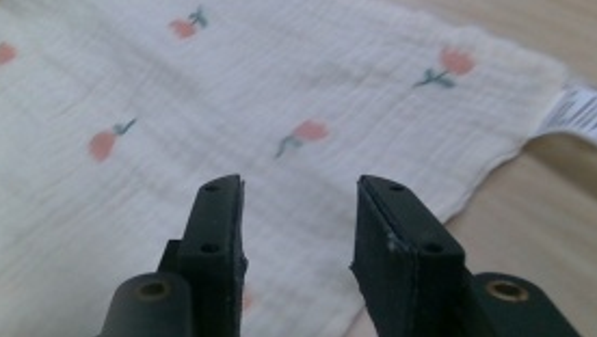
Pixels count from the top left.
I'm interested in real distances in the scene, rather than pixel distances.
* **Euclidean distance the spot at pixel column 386, row 309 to the spot at pixel column 42, row 307:** 14.5cm
* **lens-to-spot at pixel column 509, row 44 distance:** 23.0cm
* **the spot at pixel column 578, row 275 observed depth:** 16.8cm
* **more distant of the spot at pixel column 386, row 309 / the spot at pixel column 273, row 206:** the spot at pixel column 273, row 206
* **3D distance between the spot at pixel column 578, row 275 and the spot at pixel column 509, row 44:** 11.3cm
* **sensor-to-spot at pixel column 42, row 307 distance:** 17.1cm
* **the spot at pixel column 24, row 273/the spot at pixel column 403, row 325 closer to camera:** the spot at pixel column 403, row 325
* **straight-line distance the spot at pixel column 24, row 273 to the spot at pixel column 403, row 325:** 16.4cm
